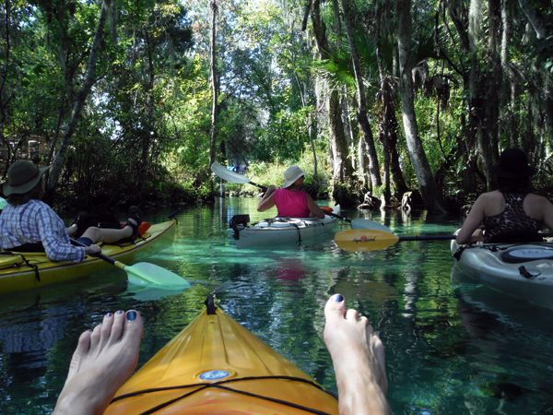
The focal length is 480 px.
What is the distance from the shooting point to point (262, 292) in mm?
5035

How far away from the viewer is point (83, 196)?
15.8 meters

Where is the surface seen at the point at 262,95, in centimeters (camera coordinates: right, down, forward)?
(-106, -827, 3566)

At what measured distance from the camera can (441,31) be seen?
49.3ft

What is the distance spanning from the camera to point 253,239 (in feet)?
26.0

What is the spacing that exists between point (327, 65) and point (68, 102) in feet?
27.7

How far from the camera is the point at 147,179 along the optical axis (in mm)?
17297

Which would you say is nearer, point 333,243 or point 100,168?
point 333,243

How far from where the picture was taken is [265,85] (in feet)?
114

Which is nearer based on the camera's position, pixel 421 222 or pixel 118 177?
pixel 421 222

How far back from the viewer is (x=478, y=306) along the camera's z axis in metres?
4.43

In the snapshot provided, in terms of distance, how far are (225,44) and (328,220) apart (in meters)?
26.5

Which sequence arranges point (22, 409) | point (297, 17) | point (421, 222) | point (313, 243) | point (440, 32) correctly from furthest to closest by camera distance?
1. point (297, 17)
2. point (440, 32)
3. point (421, 222)
4. point (313, 243)
5. point (22, 409)

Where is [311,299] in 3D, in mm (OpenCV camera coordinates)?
(347, 897, 4723)

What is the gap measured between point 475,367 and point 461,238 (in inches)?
91.3

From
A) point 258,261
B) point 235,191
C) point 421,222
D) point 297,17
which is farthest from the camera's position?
point 235,191

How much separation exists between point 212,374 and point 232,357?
0.27m

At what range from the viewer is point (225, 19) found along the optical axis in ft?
76.7

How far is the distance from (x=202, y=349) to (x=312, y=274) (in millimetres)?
3992

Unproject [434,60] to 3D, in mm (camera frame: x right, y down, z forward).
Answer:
(5305, -4934, 16203)

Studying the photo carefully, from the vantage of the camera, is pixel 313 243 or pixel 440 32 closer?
pixel 313 243

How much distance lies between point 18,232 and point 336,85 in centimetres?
1373

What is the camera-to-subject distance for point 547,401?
99.3 inches
